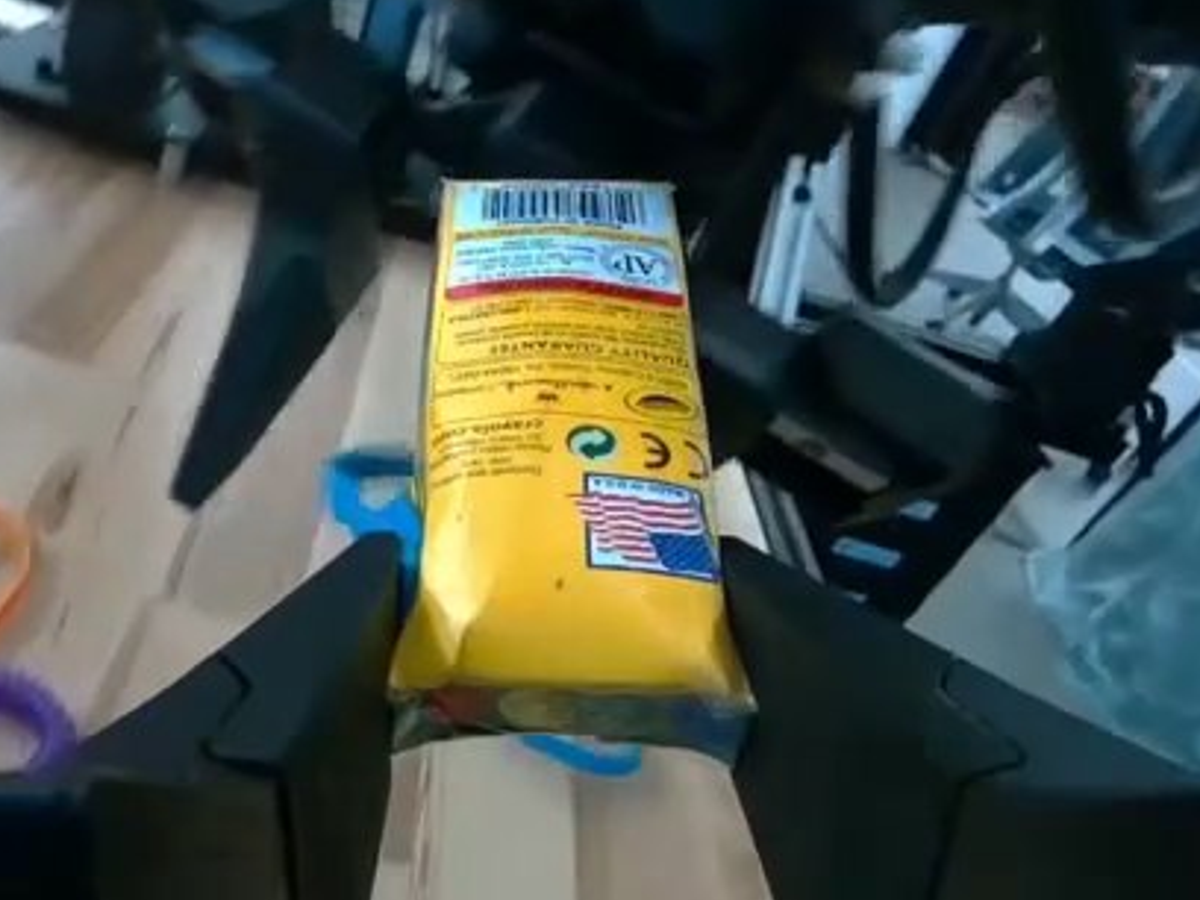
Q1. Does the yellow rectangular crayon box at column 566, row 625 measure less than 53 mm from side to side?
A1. yes

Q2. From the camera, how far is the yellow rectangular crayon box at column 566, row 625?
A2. In camera coordinates, the yellow rectangular crayon box at column 566, row 625 has a depth of 0.09 m.

